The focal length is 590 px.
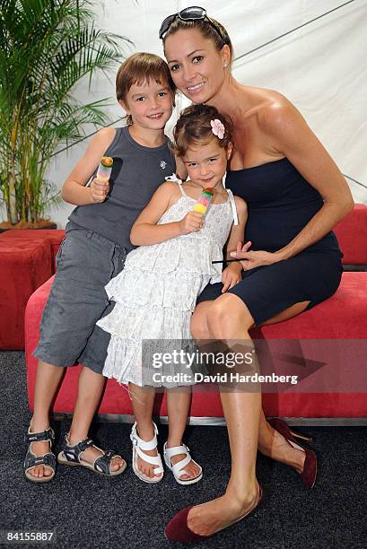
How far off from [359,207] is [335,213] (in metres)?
1.91

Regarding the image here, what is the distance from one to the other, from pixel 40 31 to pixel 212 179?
2.12 m

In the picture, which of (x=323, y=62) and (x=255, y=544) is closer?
(x=255, y=544)

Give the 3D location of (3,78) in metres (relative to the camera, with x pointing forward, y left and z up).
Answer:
(3.28, 0.99, 1.08)

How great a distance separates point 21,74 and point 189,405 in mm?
2263

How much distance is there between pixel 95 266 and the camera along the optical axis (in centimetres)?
184

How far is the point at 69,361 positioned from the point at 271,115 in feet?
3.10

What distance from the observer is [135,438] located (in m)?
1.80

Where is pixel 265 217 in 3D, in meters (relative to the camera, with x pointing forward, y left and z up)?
(1.87, -0.26, 0.18)

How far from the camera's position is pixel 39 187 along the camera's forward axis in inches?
148

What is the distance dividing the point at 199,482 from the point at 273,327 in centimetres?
51

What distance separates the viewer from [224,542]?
1482 mm

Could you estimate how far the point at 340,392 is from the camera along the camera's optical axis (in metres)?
1.92

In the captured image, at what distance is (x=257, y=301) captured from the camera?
1.61m

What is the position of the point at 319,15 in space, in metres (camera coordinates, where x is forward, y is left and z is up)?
(3.85, -0.88, 1.68)

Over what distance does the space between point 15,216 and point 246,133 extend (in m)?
2.30

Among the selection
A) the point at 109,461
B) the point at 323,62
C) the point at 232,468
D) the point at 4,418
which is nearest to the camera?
the point at 232,468

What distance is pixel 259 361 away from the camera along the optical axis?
1.86 metres

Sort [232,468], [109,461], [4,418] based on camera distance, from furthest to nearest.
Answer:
[4,418] > [109,461] > [232,468]

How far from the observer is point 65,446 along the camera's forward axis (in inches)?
72.9

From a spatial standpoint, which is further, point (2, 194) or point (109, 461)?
point (2, 194)

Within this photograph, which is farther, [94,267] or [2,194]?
[2,194]

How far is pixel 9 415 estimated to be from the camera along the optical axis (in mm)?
2119
